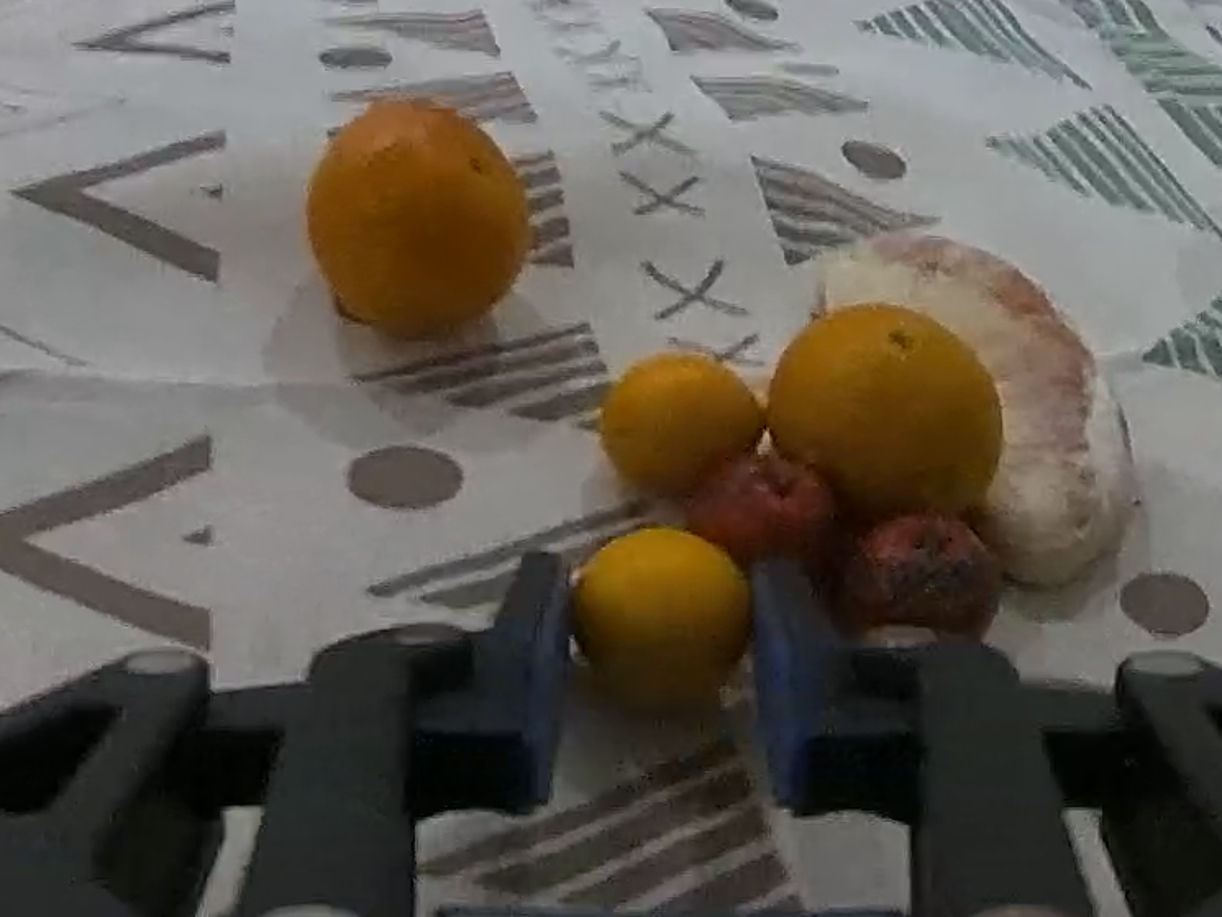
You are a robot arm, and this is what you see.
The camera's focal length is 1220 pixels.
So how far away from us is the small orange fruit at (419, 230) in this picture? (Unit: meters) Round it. ~0.20 m
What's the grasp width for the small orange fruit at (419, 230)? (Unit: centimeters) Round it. ~4 cm
